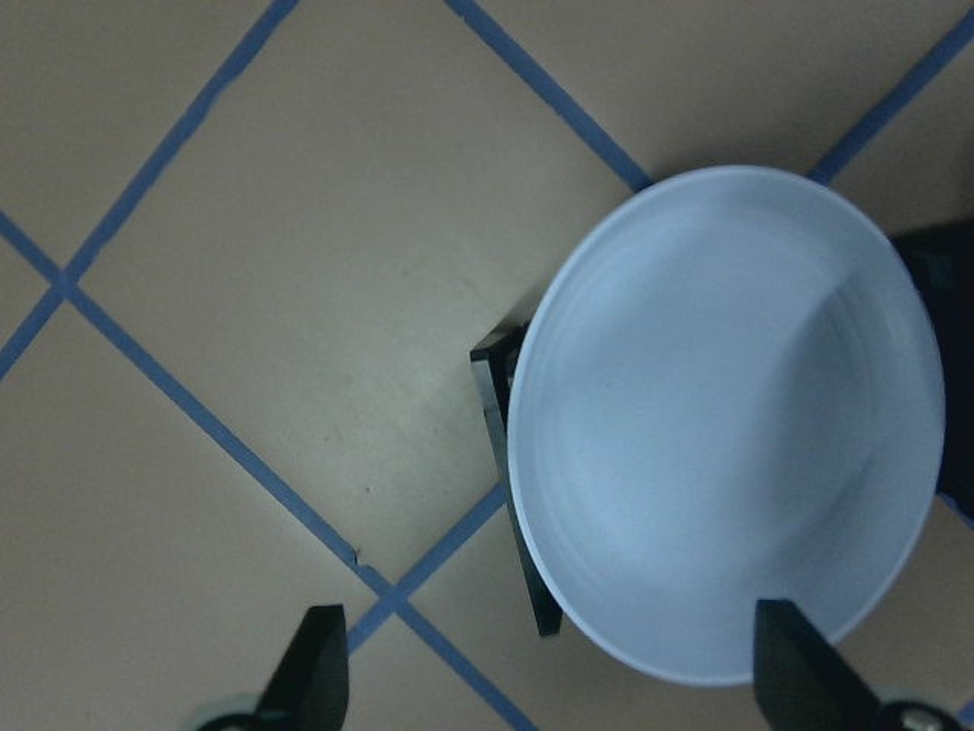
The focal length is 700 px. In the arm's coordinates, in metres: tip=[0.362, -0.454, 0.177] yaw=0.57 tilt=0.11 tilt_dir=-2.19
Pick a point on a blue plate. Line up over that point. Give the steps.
Blue plate: at (716, 425)
Where the gripper would land: (553, 456)
Error right in the picture ~ 0.071 m
Error up in the picture ~ 0.010 m
Picture right, in the arm's axes = (cos(yaw), sin(yaw)) = (cos(0.57), sin(0.57)) = (0.842, 0.540)
Picture up, in the arm's axes = (-sin(yaw), cos(yaw)) = (-0.540, 0.842)
Move = error right * picture right + error up * picture up = 0.071 * (0.842, 0.540) + 0.010 * (-0.540, 0.842) = (0.054, 0.047) m
Goal = tip + move = (0.362, -0.454) + (0.054, 0.047) = (0.416, -0.407) m
Length of the move = sqrt(0.054**2 + 0.047**2) = 0.072 m
Lined up to begin with (within 0.02 m)? 0.072 >= 0.02, so no
